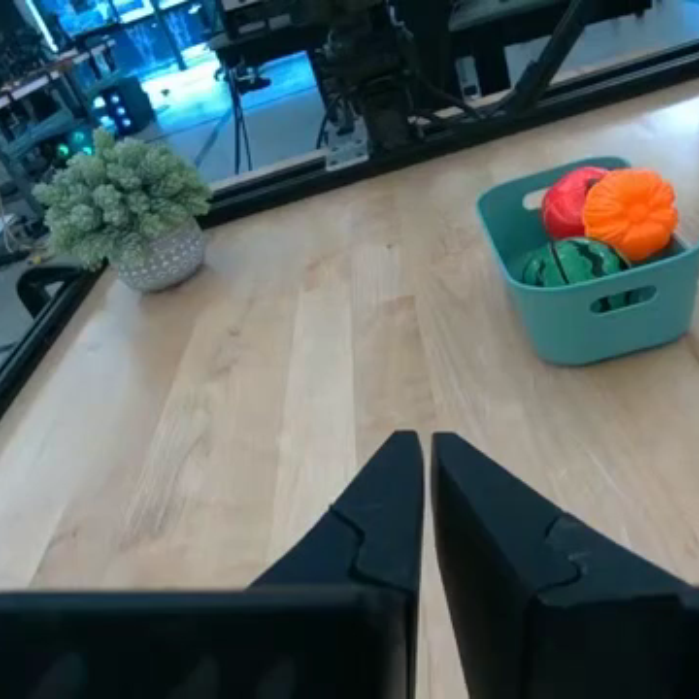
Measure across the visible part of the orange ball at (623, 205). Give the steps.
Actual size ~ 4.9 cm
Edge pixels: (593, 187), (670, 233)
Apparent size = sqrt((670 - 593)**2 + (233 - 187)**2) = 90 px
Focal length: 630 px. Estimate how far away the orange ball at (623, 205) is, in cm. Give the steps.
Distance from the camera = focal length * actual size / apparent size = 630 * 4.9 / 90 = 34.3 cm
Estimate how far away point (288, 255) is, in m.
0.604
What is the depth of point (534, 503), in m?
0.077
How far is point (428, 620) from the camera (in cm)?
25.5
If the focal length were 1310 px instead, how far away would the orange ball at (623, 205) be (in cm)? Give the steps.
Distance from the camera = focal length * actual size / apparent size = 1310 * 4.9 / 90 = 71.3 cm
